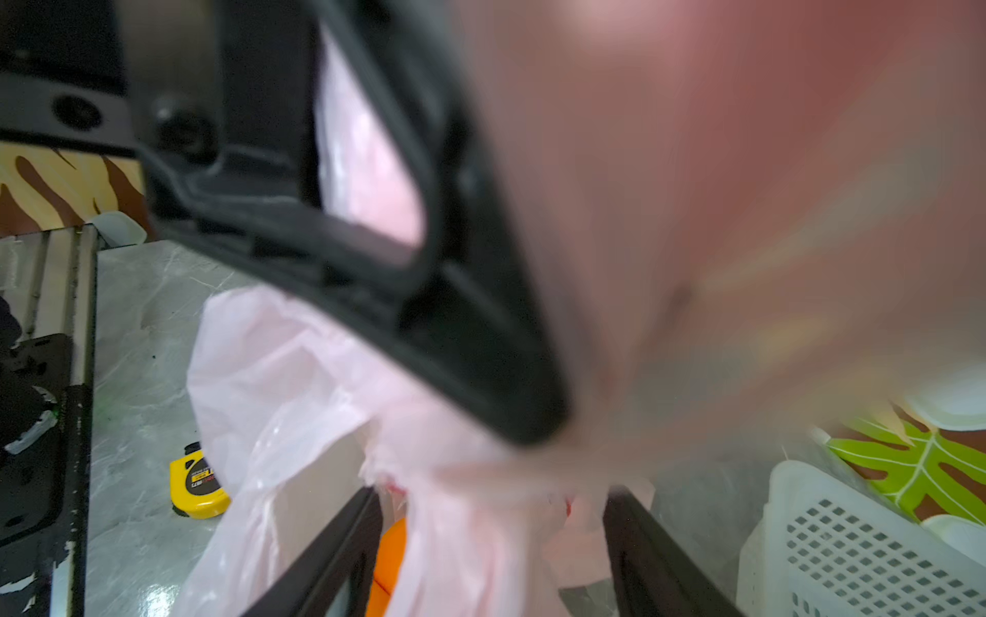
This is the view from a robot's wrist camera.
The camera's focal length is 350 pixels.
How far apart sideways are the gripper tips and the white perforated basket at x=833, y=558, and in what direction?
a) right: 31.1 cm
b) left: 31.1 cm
a
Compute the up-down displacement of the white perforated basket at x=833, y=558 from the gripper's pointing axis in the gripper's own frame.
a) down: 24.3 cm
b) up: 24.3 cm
a
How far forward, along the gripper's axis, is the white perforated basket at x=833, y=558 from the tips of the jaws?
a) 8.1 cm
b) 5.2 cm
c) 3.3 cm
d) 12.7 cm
d
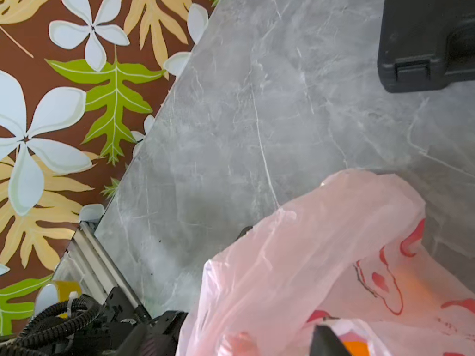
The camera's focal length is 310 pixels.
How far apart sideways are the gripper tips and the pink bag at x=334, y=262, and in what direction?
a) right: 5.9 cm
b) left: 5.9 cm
a
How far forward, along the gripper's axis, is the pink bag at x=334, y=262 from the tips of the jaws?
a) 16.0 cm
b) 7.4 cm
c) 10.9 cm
b
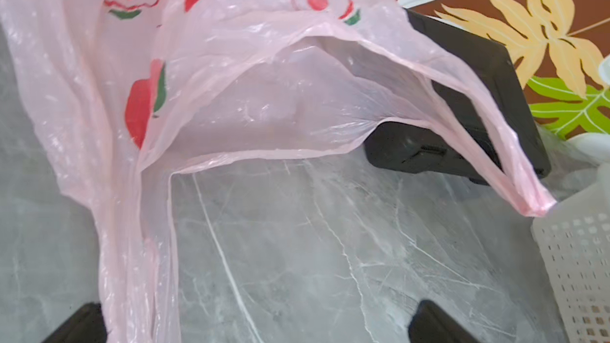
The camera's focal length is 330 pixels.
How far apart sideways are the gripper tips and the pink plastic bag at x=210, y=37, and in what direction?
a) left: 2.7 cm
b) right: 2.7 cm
a
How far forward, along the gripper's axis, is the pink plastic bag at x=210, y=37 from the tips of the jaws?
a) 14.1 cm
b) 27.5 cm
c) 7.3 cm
a
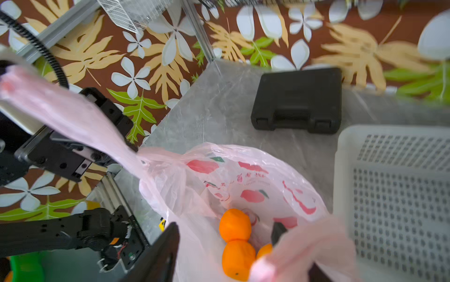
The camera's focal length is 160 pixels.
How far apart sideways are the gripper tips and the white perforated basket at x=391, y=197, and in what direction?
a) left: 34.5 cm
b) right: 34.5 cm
b
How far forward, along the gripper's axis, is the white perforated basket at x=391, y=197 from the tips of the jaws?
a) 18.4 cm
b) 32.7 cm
a
